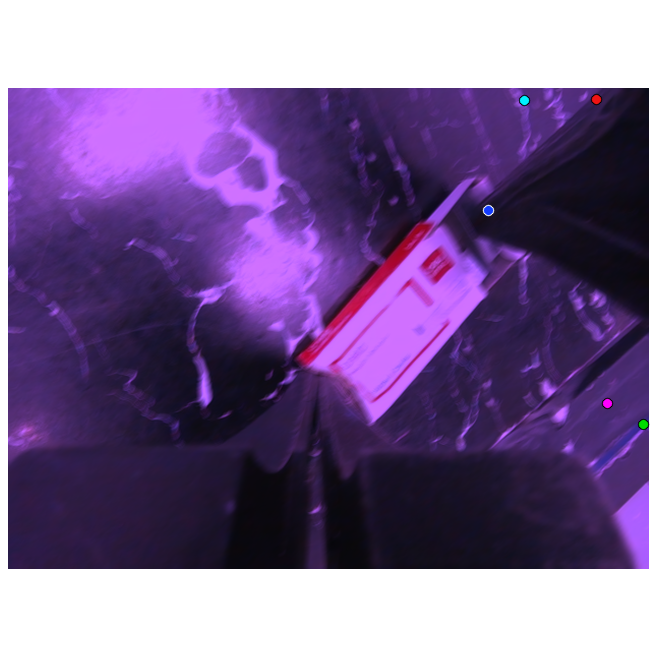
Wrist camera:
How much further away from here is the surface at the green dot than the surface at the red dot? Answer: 16.5 centimetres
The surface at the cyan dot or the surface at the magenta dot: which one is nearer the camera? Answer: the surface at the cyan dot
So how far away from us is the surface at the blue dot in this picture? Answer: 13.9 centimetres
